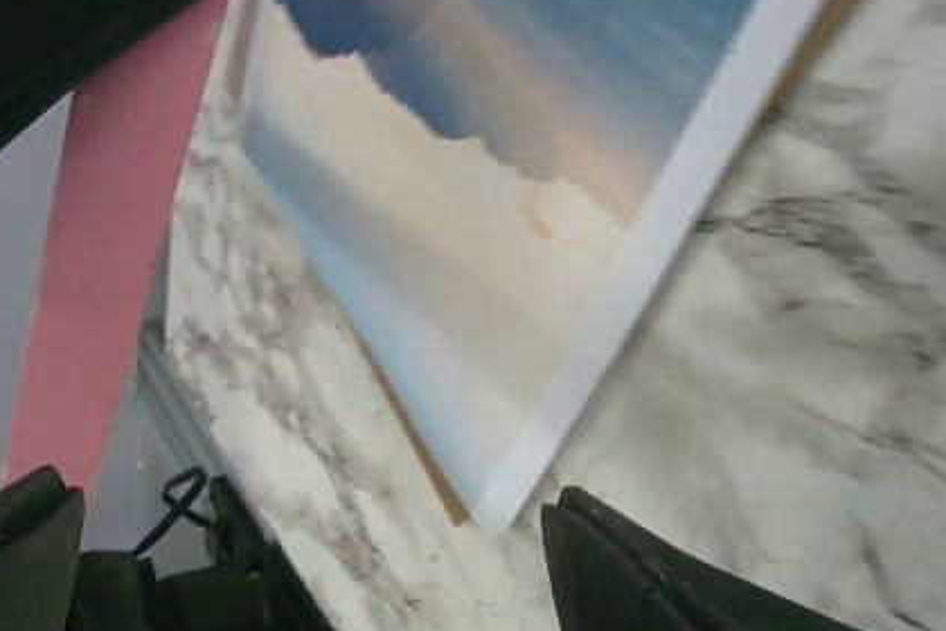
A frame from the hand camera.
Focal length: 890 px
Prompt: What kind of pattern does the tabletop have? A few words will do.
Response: Grey-veined marble pattern

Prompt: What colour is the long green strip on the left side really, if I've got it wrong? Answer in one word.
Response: Pink

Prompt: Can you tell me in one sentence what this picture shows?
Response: A picture with a pale border and soft blue and cream tones lies on a light surface, with dark gripper fingers at the bottom and a pink strip on the left.

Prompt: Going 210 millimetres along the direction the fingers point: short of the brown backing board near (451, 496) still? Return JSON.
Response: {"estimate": false}

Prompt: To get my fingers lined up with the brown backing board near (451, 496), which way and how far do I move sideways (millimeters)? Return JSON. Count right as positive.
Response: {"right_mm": 52}

